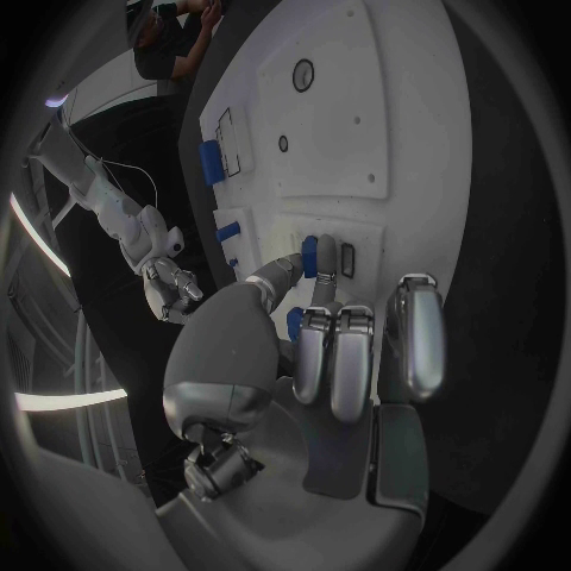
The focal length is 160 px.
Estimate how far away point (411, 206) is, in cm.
7.9
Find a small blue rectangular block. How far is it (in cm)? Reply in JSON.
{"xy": [211, 159], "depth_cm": 21.5}
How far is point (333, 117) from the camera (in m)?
0.08
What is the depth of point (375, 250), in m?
0.10
